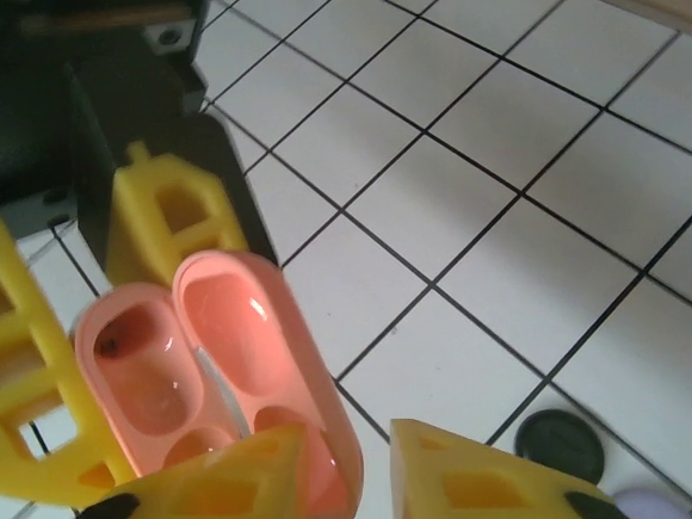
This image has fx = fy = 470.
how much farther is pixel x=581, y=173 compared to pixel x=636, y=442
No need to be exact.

8 cm

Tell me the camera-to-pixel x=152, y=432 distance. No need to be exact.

9 cm

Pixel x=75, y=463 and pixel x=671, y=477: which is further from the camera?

pixel x=671, y=477

